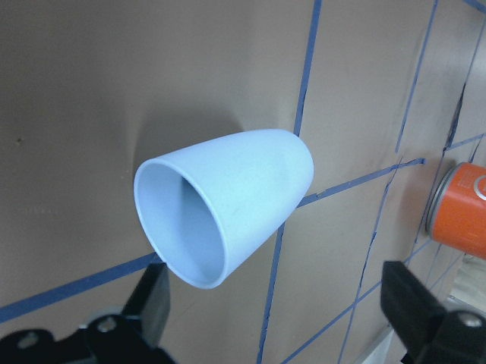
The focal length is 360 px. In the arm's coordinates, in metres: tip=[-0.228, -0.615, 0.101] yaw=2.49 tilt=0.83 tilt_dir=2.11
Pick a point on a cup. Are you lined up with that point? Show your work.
Cup: at (213, 197)
Spot straight below the gripper: (236, 242)
Offset right in the image ≈ -0.005 m
Offset up in the image ≈ 0.025 m
Image right, in the arm's axes = (cos(yaw), sin(yaw)) = (cos(2.49), sin(2.49)) = (-0.795, 0.606)
Image up, in the arm's axes = (-sin(yaw), cos(yaw)) = (-0.606, -0.795)
Move = offset right × image right + offset up × image up = -0.005 × (-0.795, 0.606) + 0.025 × (-0.606, -0.795) = (-0.011, -0.023) m
Target = tip + move = (-0.228, -0.615) + (-0.011, -0.023) = (-0.239, -0.638) m
Distance to move = √((-0.011)² + (-0.023)²) = 0.025 m
Lined up (within 0.02 m)? 0.025 ≥ 0.02, so no
